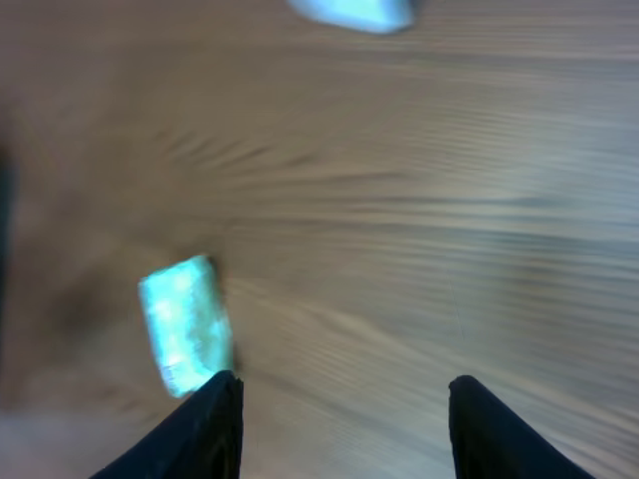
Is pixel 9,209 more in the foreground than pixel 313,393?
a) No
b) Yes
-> a
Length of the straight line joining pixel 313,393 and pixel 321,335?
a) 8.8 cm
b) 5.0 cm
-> b
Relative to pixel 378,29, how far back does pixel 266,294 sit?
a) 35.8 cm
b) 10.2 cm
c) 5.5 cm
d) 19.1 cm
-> c
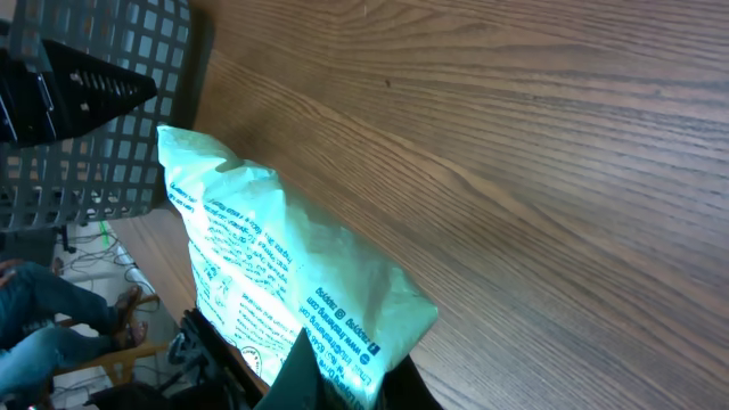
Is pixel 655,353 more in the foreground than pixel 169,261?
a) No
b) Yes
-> b
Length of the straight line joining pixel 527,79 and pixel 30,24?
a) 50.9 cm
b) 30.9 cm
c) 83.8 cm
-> a
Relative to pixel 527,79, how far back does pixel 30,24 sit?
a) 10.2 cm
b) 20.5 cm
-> a
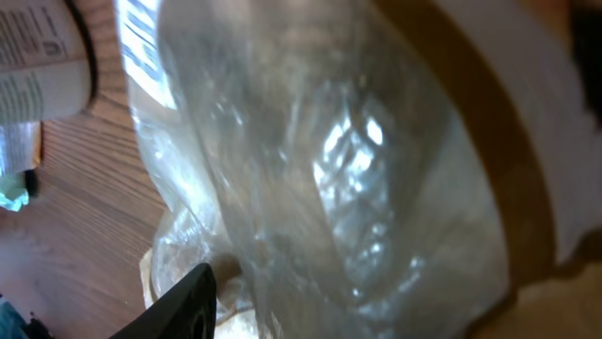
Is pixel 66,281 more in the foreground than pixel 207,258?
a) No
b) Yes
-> a
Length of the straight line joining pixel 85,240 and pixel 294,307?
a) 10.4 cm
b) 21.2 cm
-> b
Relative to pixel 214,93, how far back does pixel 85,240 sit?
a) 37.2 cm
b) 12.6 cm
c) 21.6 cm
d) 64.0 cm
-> b
